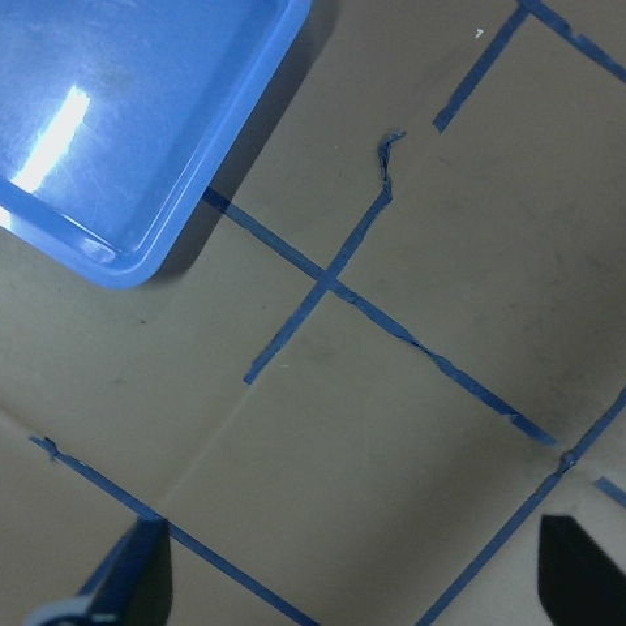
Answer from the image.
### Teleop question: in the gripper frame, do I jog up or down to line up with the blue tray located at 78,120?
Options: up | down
up

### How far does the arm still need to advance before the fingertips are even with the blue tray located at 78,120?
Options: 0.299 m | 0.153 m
0.299 m

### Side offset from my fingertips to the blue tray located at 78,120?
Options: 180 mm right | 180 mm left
180 mm left

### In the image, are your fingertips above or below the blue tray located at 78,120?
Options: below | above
below

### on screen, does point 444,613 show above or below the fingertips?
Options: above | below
below

